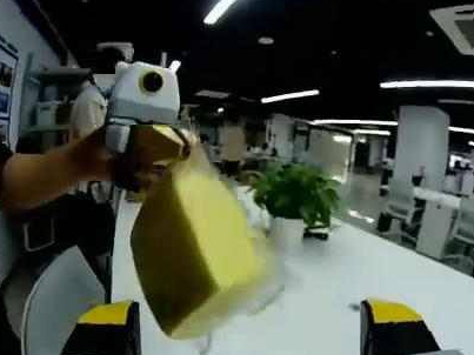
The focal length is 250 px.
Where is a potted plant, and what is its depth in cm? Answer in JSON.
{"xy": [298, 194], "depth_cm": 88.6}
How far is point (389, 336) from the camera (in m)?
0.068
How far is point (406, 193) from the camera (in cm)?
287.7
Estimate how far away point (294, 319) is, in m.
0.545
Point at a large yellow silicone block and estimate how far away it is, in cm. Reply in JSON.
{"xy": [201, 267], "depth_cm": 10.3}
